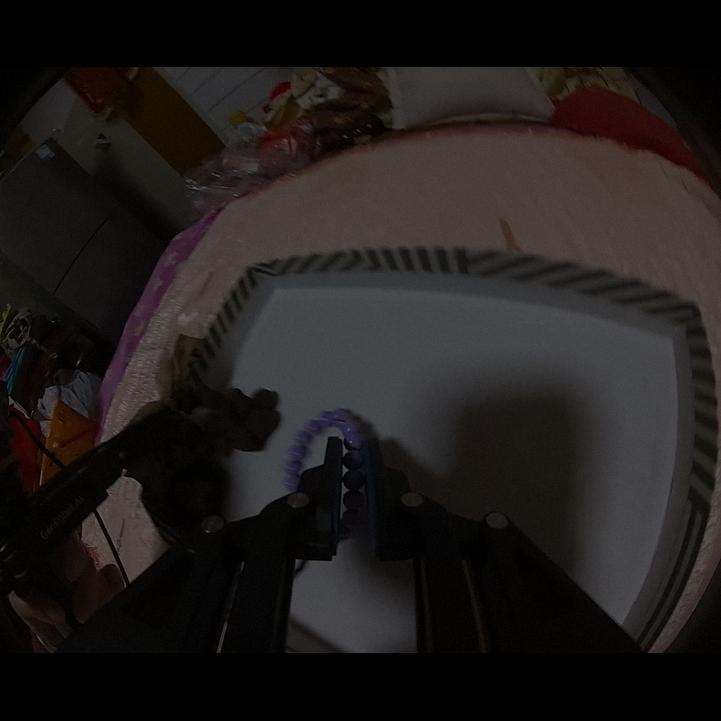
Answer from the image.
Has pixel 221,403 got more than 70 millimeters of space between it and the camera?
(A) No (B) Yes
B
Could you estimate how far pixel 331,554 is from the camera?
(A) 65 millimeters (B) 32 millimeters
A
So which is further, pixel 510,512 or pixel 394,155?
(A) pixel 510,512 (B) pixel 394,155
B
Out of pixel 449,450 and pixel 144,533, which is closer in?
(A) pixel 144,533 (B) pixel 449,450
B
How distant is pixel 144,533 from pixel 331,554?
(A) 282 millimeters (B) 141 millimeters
A
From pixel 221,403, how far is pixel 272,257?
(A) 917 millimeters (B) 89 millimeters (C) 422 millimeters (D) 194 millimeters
D
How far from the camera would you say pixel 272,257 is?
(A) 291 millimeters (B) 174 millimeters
A
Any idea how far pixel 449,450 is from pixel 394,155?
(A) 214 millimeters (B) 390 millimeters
B
